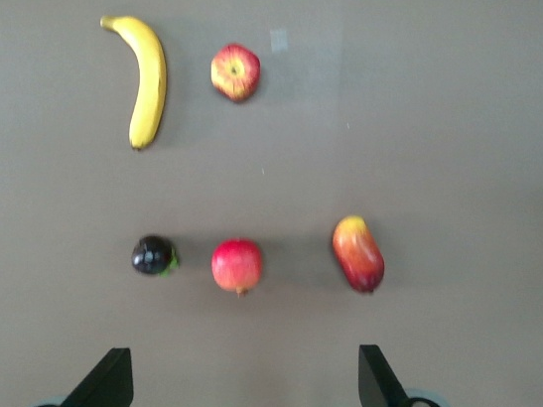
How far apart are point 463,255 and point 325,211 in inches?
9.35

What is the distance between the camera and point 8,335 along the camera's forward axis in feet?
2.176

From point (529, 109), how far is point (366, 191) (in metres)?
0.269

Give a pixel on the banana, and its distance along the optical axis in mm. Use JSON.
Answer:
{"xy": [149, 81], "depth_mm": 547}

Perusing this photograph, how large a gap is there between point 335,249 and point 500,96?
0.337m

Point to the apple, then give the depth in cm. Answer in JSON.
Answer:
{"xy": [236, 71], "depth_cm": 53.1}

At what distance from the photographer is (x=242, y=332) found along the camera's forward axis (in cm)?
65.5

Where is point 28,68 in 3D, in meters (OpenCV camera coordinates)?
(-0.364, -0.201, 0.574)

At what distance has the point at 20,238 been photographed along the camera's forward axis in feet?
2.059

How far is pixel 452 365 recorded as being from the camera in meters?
0.660

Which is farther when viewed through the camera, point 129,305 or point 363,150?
point 129,305

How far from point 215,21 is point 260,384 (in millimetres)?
599

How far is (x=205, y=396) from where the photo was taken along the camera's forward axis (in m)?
0.681

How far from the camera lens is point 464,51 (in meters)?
0.561

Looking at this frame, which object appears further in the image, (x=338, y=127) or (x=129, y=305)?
(x=129, y=305)

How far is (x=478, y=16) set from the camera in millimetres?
552

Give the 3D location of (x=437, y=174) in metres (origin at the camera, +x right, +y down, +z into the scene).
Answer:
(0.257, -0.045, 0.596)

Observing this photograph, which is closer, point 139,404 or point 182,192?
point 182,192

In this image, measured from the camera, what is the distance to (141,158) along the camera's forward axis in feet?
1.968
